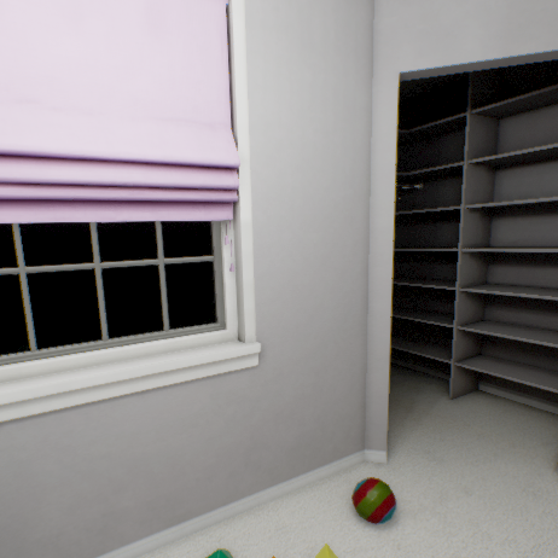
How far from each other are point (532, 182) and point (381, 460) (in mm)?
2234

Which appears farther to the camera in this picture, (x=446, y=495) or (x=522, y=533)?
(x=446, y=495)

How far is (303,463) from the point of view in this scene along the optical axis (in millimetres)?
2015

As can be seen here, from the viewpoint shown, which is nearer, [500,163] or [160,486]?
[160,486]

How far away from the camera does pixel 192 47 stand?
5.14 feet

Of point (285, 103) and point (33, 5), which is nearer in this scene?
point (33, 5)

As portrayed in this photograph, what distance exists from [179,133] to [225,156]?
7.8 inches

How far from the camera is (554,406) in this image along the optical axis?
9.59 ft

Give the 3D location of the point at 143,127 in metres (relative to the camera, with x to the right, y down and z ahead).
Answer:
(-0.52, -0.56, 1.46)

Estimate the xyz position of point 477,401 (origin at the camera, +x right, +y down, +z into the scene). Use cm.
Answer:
(155, 99, 314)

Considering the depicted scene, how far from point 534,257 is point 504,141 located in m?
0.89

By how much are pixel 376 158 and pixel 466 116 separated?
1.30 metres

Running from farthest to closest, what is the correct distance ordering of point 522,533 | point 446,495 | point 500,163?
point 500,163
point 446,495
point 522,533

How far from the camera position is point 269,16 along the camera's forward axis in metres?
1.72

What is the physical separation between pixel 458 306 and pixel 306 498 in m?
1.93

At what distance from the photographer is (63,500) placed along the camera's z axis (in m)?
1.35

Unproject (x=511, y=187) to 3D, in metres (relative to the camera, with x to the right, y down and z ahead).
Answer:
(1.70, -0.66, 3.11)

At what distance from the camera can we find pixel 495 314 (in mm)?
3239

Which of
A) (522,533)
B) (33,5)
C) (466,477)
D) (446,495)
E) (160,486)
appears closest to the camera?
(33,5)

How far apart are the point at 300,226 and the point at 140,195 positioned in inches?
29.9

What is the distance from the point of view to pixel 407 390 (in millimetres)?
3362

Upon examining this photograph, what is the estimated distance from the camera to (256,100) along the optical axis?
1.71m

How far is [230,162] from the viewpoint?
63.6 inches
